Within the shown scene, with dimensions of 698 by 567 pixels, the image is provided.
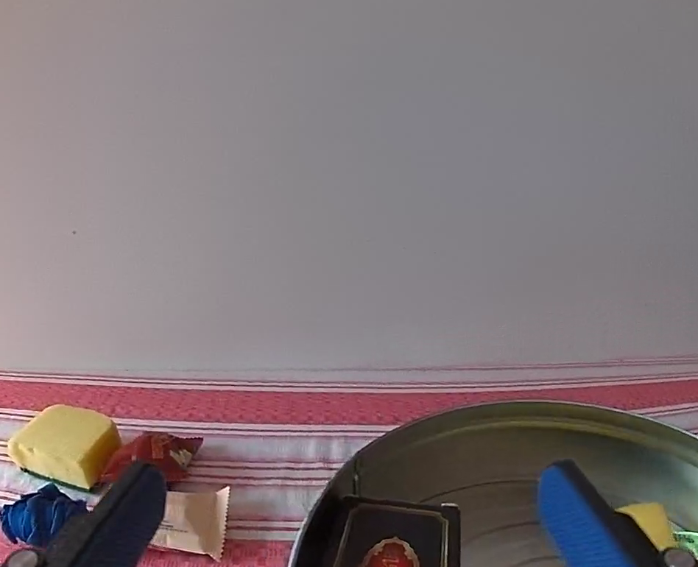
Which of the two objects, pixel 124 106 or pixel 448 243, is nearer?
pixel 124 106

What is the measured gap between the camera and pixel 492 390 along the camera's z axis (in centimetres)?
42.7

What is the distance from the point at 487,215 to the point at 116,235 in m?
0.347

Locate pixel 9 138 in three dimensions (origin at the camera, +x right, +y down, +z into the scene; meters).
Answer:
(-0.309, -0.145, 0.318)

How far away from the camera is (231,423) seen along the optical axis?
1.104ft

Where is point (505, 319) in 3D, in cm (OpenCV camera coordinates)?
(16.8, 3.7, 46.6)

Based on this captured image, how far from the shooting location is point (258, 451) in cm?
30.6

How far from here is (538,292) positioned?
46.5 centimetres

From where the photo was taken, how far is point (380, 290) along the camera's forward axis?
0.430m

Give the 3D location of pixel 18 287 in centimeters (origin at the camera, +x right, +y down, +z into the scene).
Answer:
(-32.0, -0.7, 35.5)

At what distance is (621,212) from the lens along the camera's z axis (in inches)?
18.09

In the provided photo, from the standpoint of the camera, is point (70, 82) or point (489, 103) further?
point (489, 103)

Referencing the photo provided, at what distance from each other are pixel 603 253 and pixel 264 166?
0.381m

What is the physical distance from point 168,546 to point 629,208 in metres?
0.555

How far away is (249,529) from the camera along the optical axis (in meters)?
0.231

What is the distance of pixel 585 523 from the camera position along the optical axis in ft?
0.245

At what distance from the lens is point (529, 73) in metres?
0.399

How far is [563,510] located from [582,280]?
448 mm

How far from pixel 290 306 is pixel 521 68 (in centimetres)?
32.9

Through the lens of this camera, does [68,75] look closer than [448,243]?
Yes

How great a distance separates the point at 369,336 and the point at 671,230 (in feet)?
1.376
